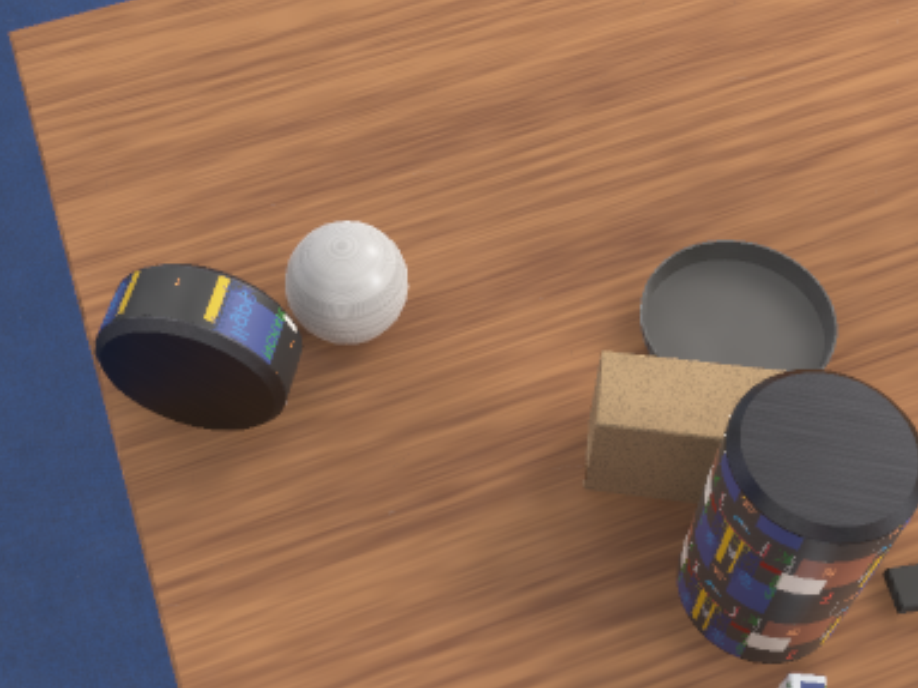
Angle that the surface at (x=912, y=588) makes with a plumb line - 89°
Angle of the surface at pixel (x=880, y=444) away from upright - 90°
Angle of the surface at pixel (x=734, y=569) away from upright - 0°
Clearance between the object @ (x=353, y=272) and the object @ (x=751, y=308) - 11 cm
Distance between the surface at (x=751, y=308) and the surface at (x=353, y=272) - 19 cm
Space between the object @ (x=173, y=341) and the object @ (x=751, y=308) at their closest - 16 cm
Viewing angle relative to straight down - 33°
